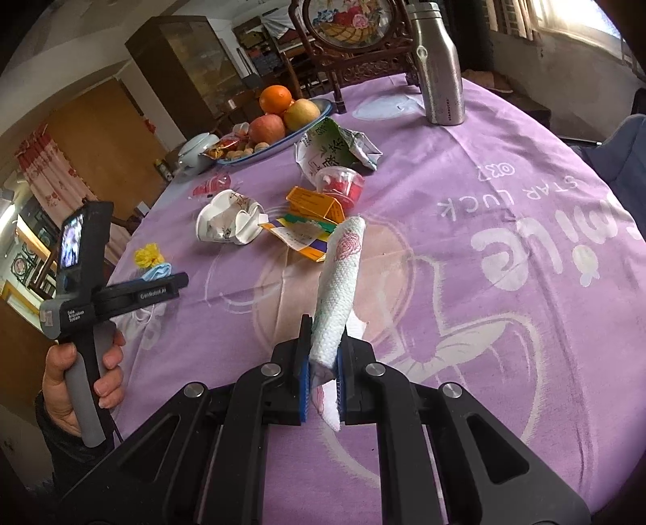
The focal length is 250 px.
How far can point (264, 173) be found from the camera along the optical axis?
1.372 ft

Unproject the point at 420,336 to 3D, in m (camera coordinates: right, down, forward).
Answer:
(0.068, 0.055, 0.162)

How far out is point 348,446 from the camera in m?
0.129

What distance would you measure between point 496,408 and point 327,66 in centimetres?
63.6

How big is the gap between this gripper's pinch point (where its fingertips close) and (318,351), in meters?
0.040

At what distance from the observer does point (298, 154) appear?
290 mm

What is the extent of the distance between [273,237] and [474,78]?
1366 millimetres

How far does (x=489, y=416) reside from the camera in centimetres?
5.0

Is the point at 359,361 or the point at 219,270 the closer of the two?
the point at 359,361

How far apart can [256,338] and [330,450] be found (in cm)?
11.8

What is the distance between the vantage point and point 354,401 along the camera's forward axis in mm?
69

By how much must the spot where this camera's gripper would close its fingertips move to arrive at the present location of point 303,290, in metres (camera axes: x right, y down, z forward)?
(-0.020, -0.007, 0.096)

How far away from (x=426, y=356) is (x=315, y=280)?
11.9 cm

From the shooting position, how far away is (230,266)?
288mm

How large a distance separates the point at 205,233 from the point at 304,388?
28.5cm

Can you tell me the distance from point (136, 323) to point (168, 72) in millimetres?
2468

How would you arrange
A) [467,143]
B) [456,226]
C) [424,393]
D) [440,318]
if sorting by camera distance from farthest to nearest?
1. [467,143]
2. [456,226]
3. [440,318]
4. [424,393]

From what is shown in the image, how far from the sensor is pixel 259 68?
3.536 meters

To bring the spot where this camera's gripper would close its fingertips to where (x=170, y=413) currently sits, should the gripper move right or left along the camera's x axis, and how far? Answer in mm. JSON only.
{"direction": "left", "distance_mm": 47}

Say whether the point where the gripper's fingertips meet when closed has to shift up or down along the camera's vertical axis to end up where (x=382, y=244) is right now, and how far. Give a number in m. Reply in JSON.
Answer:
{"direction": "up", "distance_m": 0.049}

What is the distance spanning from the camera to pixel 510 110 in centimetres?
28.3

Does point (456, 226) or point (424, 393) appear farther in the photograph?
point (456, 226)

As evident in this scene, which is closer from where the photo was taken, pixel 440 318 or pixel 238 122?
pixel 440 318

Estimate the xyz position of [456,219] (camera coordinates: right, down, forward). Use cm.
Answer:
(12.5, -3.7, 21.0)

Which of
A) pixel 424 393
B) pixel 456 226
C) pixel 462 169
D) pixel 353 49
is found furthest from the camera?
pixel 353 49

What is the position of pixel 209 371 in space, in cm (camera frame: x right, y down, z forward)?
(-11.0, 10.9, 20.4)

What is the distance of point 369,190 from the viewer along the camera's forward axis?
279mm
